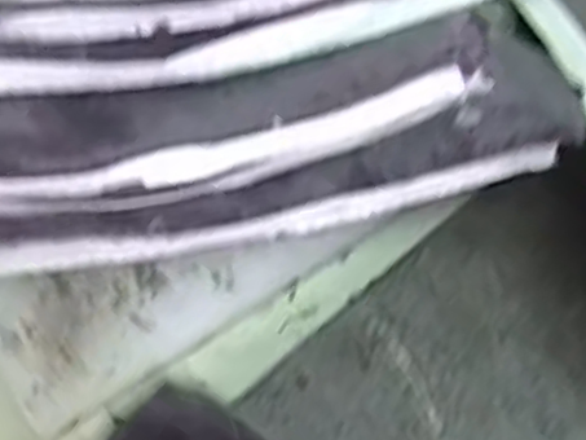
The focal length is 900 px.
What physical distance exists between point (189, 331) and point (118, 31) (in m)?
0.137

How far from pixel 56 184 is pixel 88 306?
0.079 metres

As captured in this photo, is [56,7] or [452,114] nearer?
[56,7]

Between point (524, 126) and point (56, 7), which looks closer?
point (56, 7)

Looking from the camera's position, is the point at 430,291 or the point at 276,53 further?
the point at 430,291

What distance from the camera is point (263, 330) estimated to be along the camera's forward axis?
436 millimetres

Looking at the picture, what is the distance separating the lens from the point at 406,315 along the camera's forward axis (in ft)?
1.392

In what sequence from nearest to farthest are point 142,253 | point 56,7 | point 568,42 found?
point 56,7
point 142,253
point 568,42

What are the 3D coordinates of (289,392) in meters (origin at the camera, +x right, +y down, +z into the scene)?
(-0.002, 0.076, 0.401)

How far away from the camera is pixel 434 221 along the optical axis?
18.18 inches

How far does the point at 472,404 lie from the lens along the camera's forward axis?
40.5 cm

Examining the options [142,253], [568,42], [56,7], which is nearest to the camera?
[56,7]

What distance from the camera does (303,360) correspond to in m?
0.411

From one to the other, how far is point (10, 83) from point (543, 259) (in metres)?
0.263

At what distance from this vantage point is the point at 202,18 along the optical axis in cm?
36.6

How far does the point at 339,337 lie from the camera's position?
41.5 centimetres

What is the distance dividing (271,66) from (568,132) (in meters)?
0.140

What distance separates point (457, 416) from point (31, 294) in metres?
0.195

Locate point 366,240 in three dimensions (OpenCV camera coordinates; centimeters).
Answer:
(3.8, 1.0, 46.6)

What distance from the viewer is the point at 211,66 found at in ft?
1.225

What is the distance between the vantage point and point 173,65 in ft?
1.202

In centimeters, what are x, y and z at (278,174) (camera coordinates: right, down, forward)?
(-0.6, -2.1, 40.1)

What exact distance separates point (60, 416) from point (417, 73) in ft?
0.675
